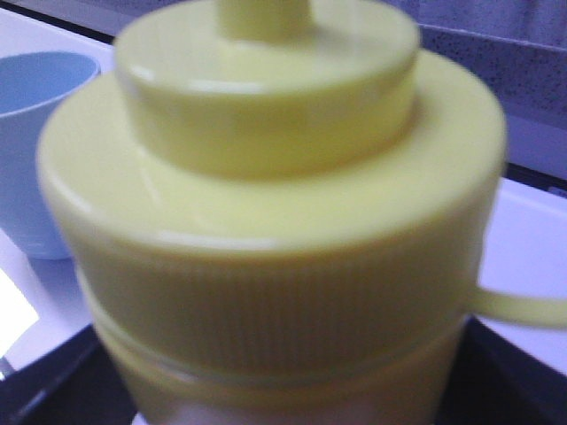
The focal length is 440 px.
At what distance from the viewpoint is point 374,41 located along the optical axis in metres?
0.075

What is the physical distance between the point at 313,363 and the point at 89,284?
1.44 inches

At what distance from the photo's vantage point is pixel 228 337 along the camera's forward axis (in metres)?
0.061

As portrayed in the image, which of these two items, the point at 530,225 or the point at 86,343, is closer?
the point at 86,343

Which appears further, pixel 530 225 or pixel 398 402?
pixel 530 225

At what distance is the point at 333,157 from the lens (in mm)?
66

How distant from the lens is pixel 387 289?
6.3cm

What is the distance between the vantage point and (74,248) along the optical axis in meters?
0.065

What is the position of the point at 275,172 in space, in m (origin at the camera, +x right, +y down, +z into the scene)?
(-0.001, -0.004, 0.064)

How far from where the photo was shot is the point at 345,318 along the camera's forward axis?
0.061m

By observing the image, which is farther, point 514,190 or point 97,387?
point 514,190

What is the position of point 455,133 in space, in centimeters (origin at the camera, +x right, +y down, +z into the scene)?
(3.2, -1.3, 8.1)

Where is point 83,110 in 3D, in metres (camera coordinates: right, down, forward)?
(-0.036, -0.017, 0.080)

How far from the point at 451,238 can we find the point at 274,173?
0.131 ft

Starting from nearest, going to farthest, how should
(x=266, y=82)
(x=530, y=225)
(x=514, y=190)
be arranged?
(x=266, y=82) < (x=530, y=225) < (x=514, y=190)

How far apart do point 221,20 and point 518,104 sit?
27.6 centimetres

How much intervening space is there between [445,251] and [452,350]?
20 mm

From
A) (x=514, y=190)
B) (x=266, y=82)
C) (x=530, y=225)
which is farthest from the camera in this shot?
(x=514, y=190)

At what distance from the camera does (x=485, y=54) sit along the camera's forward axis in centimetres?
28.5

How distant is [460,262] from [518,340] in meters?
0.137

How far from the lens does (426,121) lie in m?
0.080

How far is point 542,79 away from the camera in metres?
0.269

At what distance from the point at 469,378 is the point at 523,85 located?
0.253m
